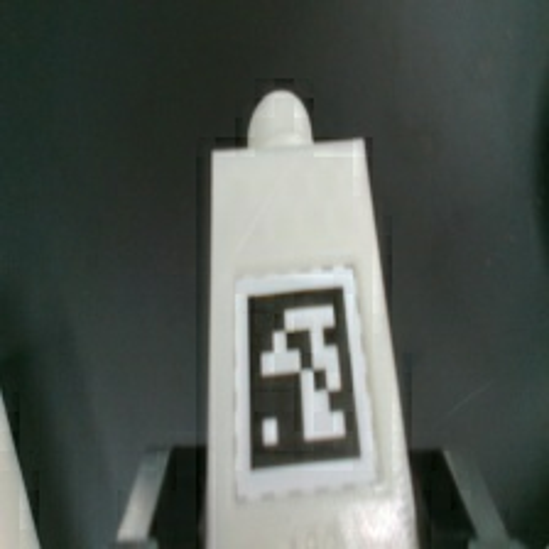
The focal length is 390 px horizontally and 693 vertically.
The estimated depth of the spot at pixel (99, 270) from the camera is 17.5 cm.
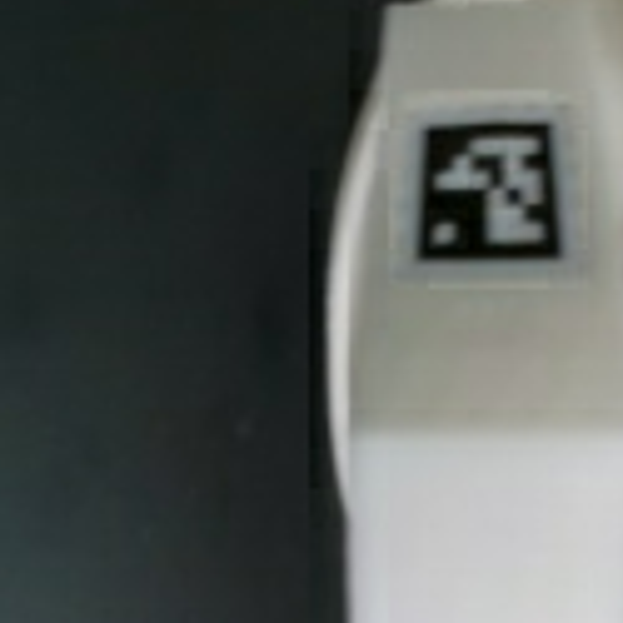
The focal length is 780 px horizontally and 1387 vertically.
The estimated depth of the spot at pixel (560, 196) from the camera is 10.6 cm.
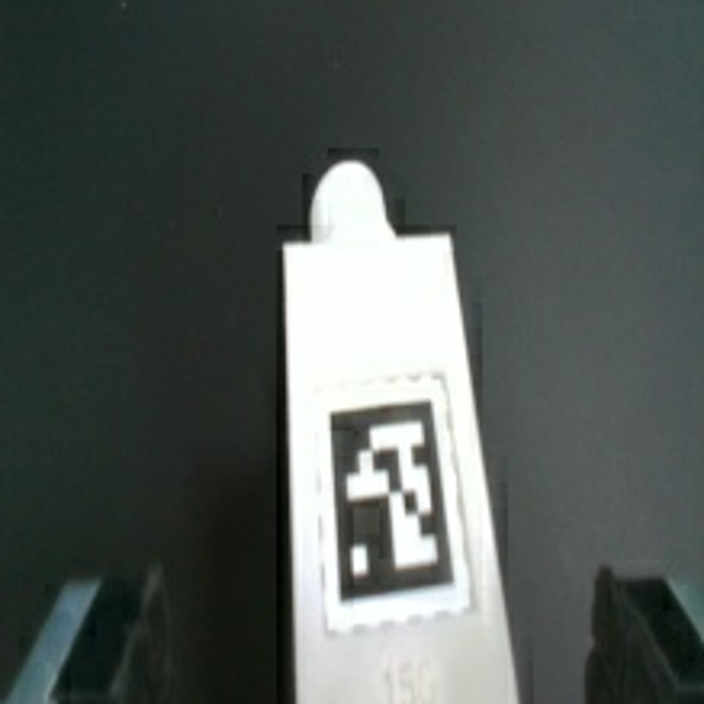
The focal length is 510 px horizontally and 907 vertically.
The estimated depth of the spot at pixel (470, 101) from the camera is 17.1 cm.
